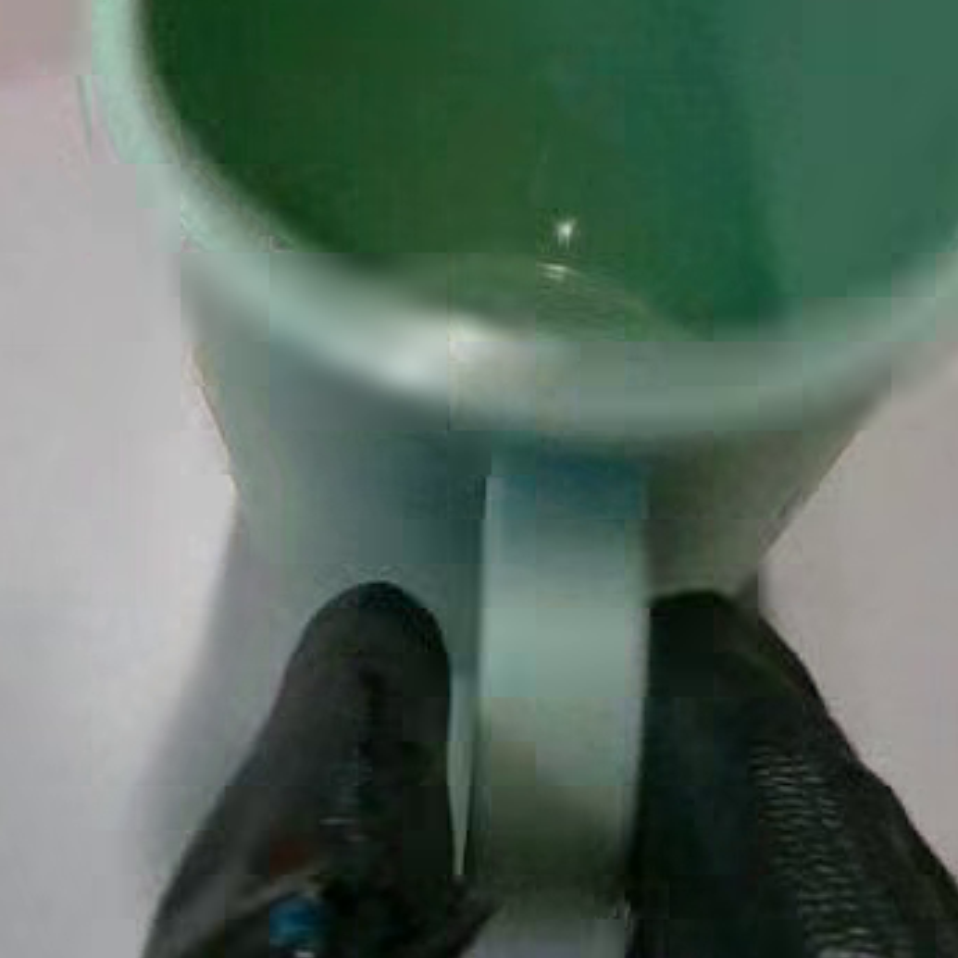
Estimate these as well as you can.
<question>Which is the more faraway one, the mug handle or the mint-green mug?
A. the mug handle
B. the mint-green mug</question>
<answer>B. the mint-green mug</answer>
<question>Quick question, how long is the mug handle?
A. 0.048 metres
B. 0.030 metres
C. 0.019 metres</question>
<answer>B. 0.030 metres</answer>
<question>To grasp the mug handle, what opening width is needed?
A. 0.023 metres
B. 0.011 metres</question>
<answer>B. 0.011 metres</answer>
